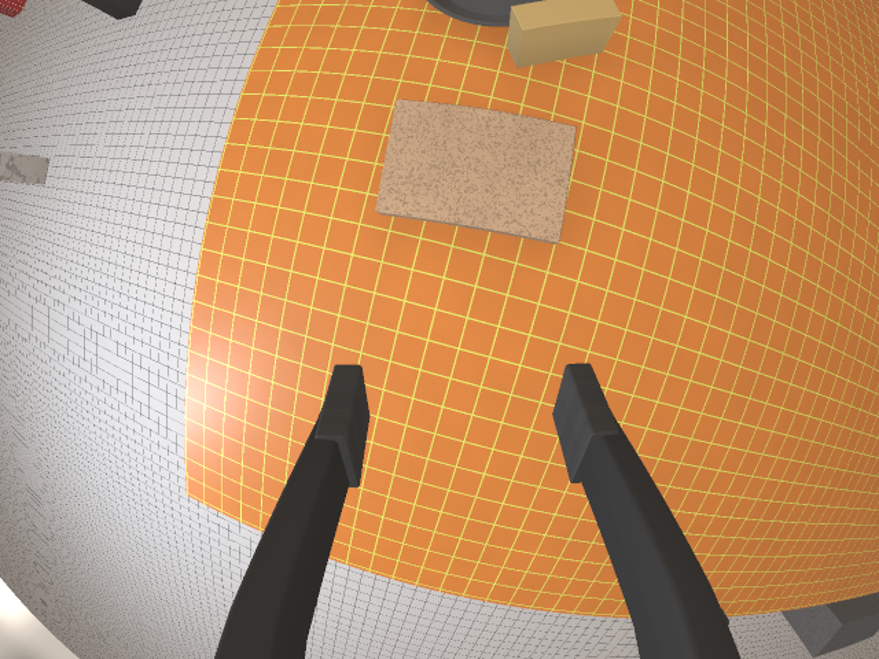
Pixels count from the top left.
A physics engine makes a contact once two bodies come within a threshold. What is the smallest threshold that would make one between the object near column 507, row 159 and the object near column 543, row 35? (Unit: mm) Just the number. 50
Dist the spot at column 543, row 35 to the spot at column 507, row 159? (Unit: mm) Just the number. 101
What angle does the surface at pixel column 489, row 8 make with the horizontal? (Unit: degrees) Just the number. 2
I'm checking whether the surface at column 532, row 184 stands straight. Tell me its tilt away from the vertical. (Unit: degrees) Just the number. 90
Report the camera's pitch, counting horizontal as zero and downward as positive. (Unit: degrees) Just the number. 79
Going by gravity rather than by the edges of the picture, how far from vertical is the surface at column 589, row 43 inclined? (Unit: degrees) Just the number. 0
